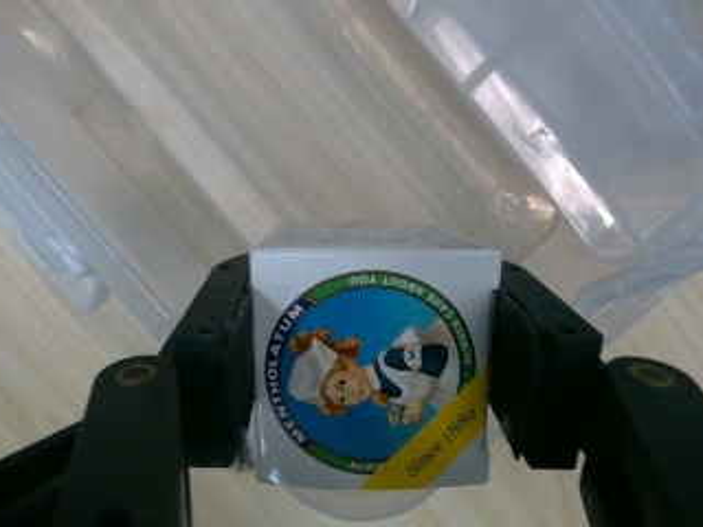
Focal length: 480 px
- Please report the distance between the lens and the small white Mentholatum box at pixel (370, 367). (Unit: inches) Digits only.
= 3.2
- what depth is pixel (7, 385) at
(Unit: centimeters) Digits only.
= 24.4
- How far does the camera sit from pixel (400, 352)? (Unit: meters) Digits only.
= 0.081
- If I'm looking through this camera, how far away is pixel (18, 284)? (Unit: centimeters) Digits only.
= 24.2
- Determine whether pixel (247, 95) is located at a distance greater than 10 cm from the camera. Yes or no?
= yes
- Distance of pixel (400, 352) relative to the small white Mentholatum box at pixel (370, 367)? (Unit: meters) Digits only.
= 0.006
